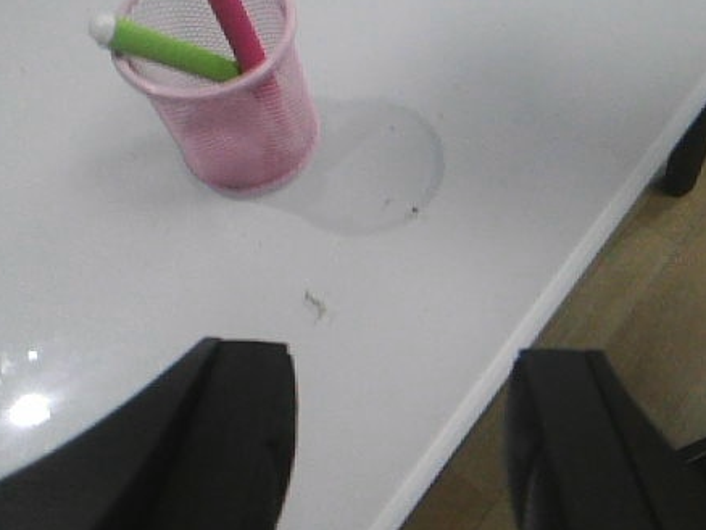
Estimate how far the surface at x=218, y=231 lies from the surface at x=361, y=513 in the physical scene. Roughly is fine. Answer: about 17 centimeters
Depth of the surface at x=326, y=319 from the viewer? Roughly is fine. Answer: about 41 centimeters
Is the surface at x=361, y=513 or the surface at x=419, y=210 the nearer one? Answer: the surface at x=361, y=513
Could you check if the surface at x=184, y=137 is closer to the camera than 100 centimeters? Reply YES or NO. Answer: YES
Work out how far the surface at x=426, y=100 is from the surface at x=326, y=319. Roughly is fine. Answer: about 15 centimeters
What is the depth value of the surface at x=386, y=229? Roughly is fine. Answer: about 43 centimeters
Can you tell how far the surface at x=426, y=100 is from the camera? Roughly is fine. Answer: about 46 centimeters
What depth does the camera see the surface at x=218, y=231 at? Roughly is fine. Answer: about 44 centimeters
